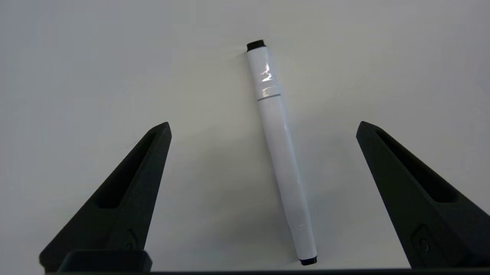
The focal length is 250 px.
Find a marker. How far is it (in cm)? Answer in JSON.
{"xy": [268, 91], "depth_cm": 16.6}
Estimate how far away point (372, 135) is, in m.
0.106
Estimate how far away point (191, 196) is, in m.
0.181
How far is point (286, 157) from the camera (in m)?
0.169
